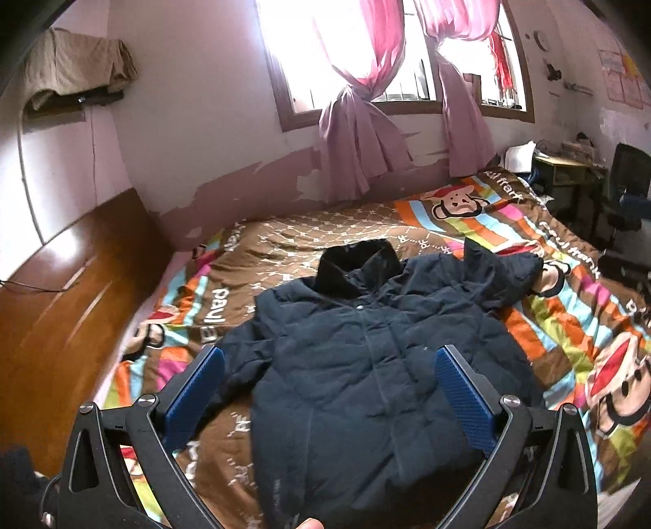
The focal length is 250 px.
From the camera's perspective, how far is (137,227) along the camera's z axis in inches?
37.72

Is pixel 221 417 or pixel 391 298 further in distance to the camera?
pixel 391 298

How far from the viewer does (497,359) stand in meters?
0.351

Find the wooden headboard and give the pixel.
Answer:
[61,298]

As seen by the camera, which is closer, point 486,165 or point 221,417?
point 221,417

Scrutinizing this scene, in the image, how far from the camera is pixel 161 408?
0.061 metres

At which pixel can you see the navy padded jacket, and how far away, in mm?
[366, 358], 457 mm

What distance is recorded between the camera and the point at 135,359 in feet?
1.839

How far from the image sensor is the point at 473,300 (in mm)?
468

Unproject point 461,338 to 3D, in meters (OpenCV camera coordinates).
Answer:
(0.257, 0.125, 0.415)

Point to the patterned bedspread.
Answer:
[570,325]

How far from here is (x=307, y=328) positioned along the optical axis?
51.7 cm

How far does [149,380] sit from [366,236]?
2.650 ft

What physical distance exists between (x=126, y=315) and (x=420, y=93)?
5.947ft

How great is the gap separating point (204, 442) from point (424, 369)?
436mm

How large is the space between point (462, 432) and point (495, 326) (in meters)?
0.234

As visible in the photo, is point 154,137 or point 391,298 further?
point 154,137

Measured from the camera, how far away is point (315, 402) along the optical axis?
14.60 inches

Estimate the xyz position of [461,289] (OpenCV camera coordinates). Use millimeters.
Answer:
(307, 38, 512)

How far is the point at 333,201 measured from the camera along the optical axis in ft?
3.984
